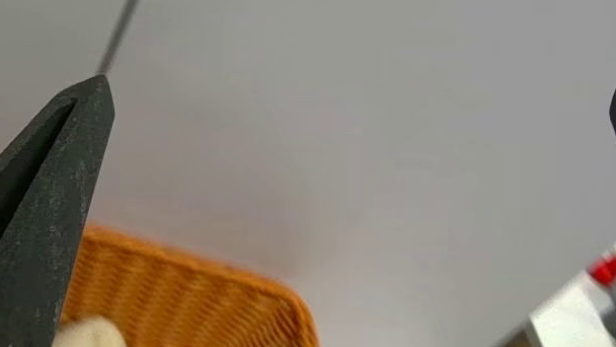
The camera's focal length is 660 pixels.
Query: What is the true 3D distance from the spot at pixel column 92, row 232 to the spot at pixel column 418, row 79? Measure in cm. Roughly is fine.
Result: 25
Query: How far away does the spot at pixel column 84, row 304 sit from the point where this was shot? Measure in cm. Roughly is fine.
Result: 49
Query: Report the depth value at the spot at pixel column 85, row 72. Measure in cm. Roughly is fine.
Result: 39
